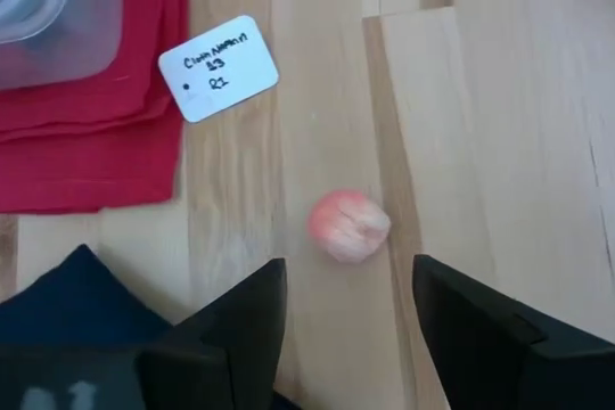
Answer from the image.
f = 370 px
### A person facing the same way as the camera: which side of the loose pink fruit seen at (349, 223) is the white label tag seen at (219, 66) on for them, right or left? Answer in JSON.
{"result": "left"}

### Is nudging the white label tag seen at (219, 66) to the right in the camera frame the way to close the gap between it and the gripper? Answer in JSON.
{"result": "yes"}

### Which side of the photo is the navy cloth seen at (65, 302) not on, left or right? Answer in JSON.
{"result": "right"}

